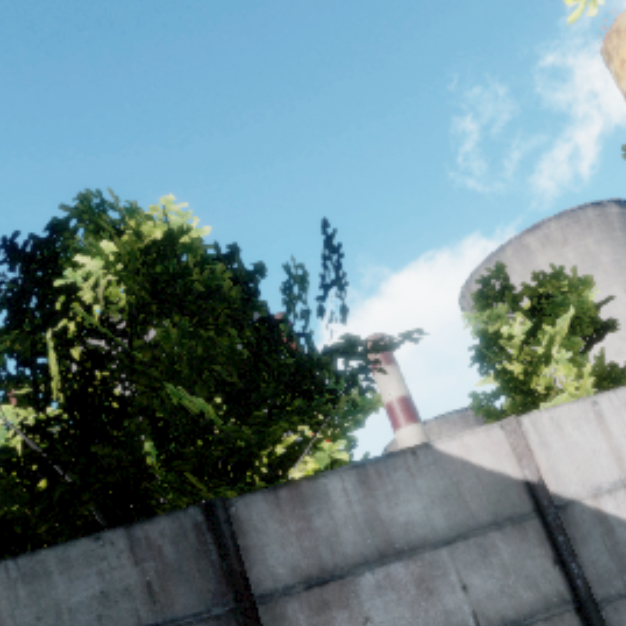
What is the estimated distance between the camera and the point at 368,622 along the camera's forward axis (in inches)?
237

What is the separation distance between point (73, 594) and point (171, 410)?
456cm

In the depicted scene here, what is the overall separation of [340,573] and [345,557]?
0.15 metres

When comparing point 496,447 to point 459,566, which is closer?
point 459,566

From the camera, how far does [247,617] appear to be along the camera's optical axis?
5823mm

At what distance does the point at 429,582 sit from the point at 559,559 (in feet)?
4.08

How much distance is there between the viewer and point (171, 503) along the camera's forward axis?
1015cm

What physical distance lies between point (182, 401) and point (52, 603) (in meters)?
4.39

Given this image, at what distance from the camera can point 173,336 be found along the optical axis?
993 cm

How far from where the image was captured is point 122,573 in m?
5.95

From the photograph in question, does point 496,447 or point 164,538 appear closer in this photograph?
point 164,538

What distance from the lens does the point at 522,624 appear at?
6.12 meters

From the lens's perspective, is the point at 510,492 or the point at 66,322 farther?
the point at 66,322

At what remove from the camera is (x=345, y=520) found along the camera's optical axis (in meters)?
6.48

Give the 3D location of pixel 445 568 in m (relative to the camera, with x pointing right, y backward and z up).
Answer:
(1.19, -6.32, -2.31)

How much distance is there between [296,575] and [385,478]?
4.04 feet

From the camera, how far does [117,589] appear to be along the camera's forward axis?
19.3 ft

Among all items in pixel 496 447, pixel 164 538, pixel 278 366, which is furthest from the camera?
pixel 278 366

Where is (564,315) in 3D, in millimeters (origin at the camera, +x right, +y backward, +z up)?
(4805, -14527, -191)

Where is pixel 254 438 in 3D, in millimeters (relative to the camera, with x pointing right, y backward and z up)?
(-785, -9854, -1752)

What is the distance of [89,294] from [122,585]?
718cm

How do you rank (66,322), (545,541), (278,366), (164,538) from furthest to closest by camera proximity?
(66,322) > (278,366) > (545,541) > (164,538)

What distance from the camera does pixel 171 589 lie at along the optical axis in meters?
5.92
